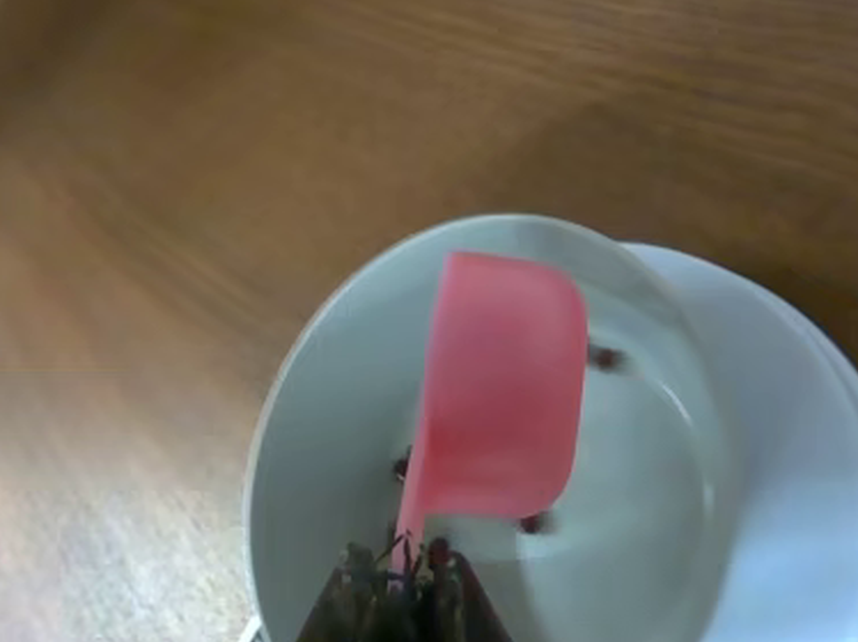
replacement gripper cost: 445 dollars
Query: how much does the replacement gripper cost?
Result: 445 dollars
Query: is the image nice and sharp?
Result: no, it's rather soft and blurry.
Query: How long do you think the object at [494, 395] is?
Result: Around 3.9 centimeters
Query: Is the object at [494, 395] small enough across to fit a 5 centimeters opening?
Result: Yes
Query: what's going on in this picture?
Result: a gripper is holding a pink spatula-like tool over a white bowl with a few small dark bits in it, next to another white dish on a wooden surface.
